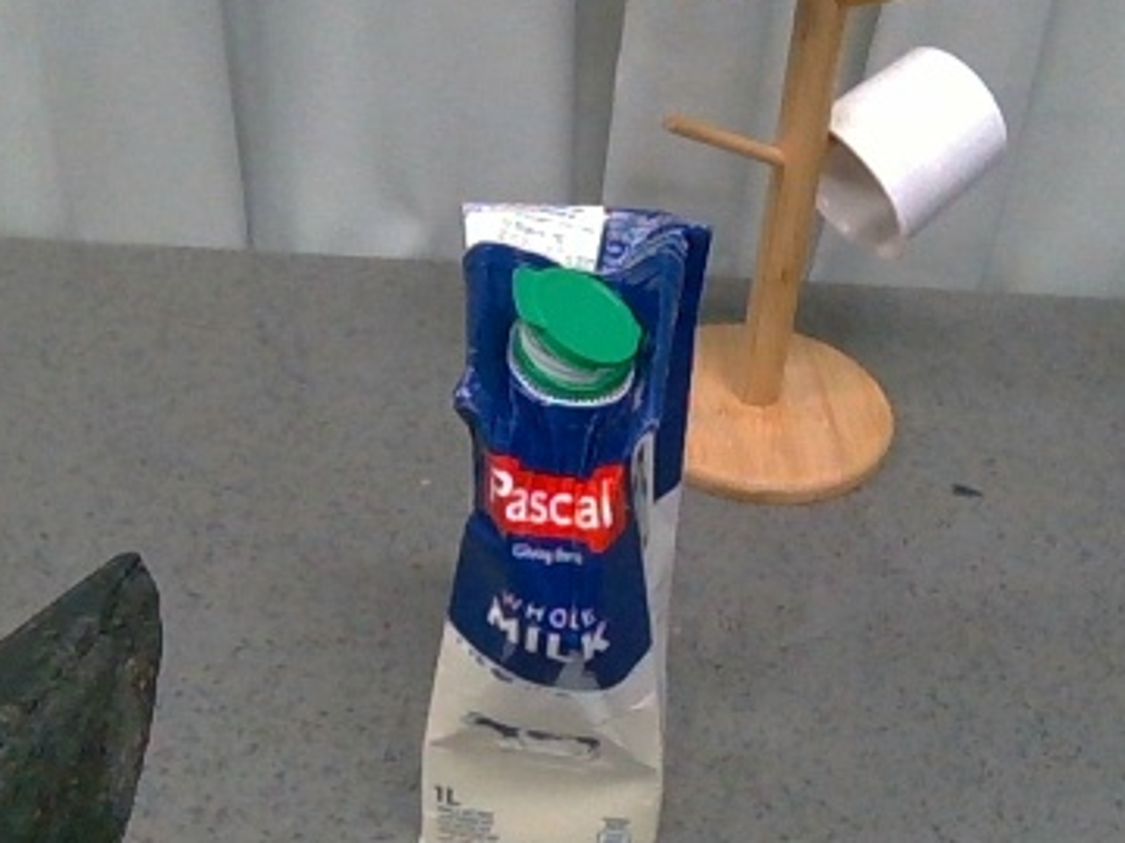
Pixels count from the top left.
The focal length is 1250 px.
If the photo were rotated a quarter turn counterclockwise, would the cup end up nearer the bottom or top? top
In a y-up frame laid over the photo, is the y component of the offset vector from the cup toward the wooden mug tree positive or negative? negative
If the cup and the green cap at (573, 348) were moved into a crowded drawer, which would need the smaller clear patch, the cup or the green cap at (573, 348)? the green cap
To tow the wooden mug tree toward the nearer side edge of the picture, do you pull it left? no
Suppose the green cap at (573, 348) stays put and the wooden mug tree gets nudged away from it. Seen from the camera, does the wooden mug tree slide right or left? right
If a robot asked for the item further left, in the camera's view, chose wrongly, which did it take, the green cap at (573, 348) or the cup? the cup
